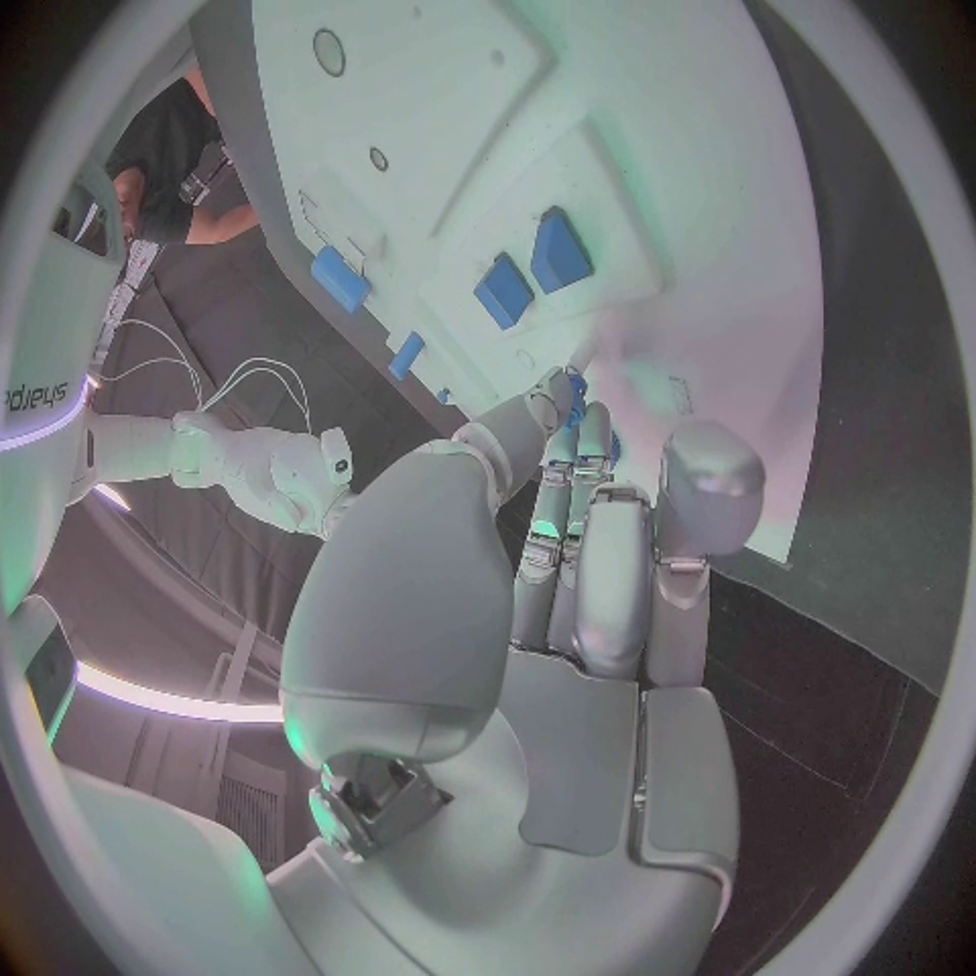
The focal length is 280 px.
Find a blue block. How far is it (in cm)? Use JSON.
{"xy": [560, 259], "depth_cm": 7.8}
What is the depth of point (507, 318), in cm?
11.3
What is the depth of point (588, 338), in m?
0.123
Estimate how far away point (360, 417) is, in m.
1.129
